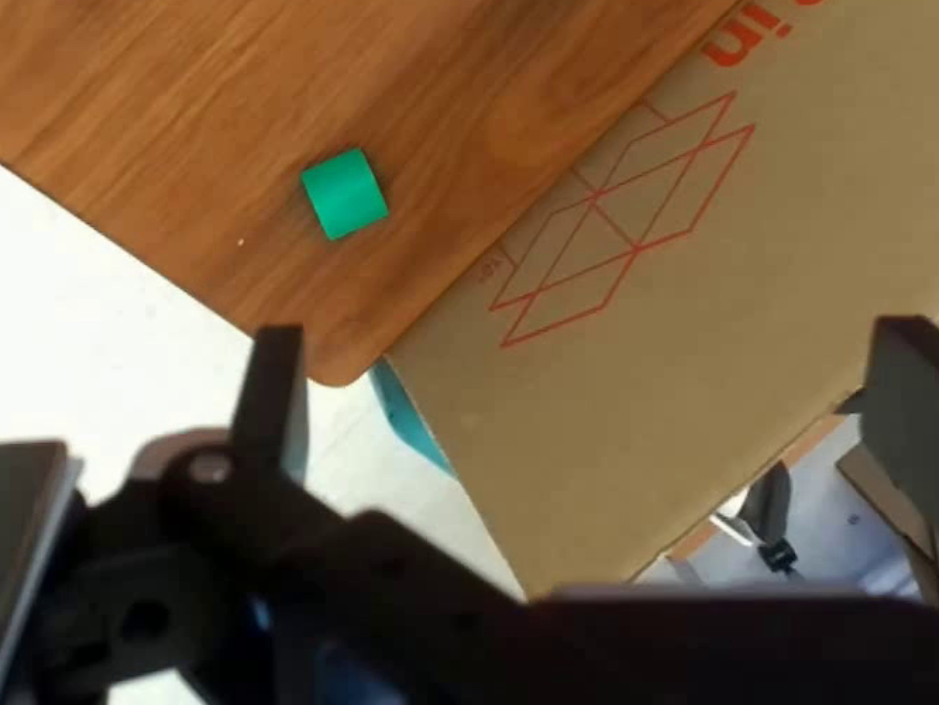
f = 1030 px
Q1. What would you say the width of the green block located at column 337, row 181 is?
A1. 1.2 inches wide.

